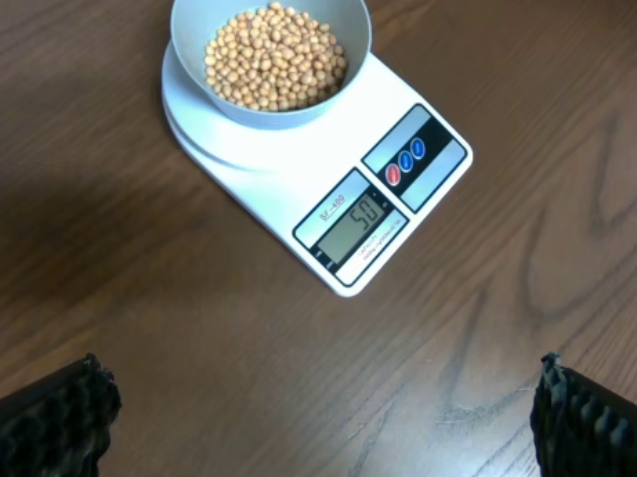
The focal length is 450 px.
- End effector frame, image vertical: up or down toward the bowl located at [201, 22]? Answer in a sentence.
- I'd say up.
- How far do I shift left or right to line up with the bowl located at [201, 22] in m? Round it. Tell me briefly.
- Roughly 0.08 metres left for the bowl located at [201, 22].
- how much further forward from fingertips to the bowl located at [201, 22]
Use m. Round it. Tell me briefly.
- 0.25 metres.
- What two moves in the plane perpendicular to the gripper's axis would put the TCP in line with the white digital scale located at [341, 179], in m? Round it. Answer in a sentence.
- The sideways and vertical offset from the gripper's axis to the white digital scale located at [341, 179] is 0.01 metres right and 0.03 metres down.
